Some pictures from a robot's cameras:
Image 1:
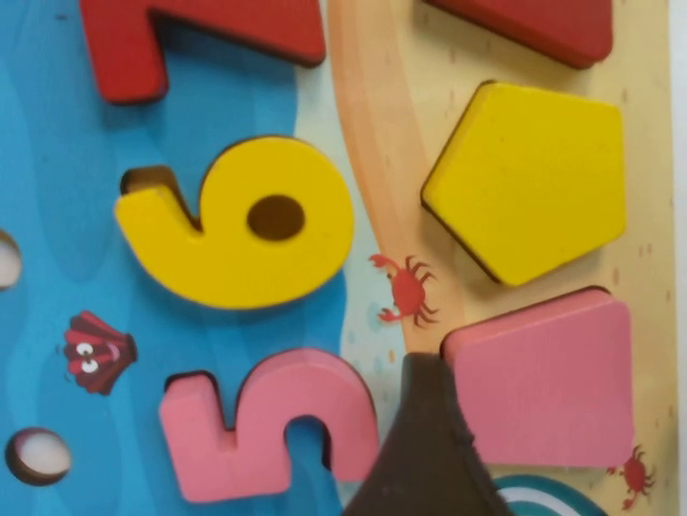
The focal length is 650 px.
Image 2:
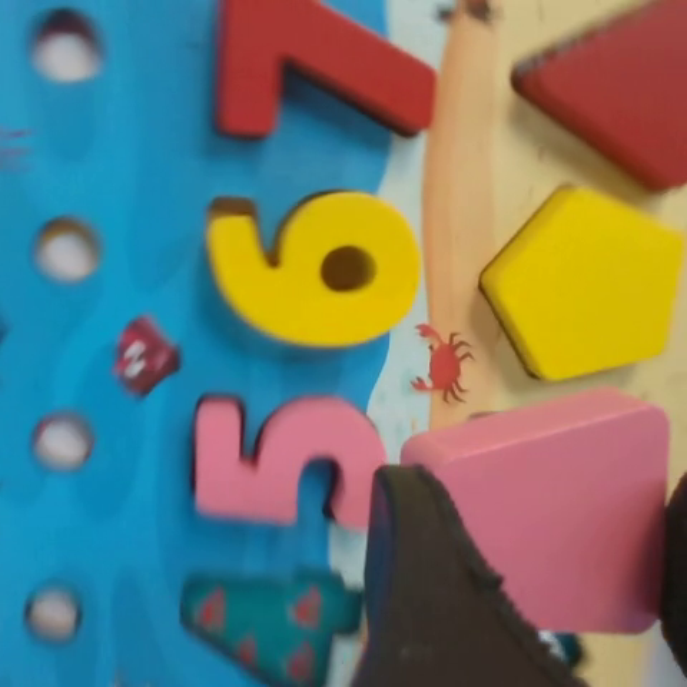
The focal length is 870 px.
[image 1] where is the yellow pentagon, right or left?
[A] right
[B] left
[A]
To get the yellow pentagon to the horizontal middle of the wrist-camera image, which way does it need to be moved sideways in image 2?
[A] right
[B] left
[B]
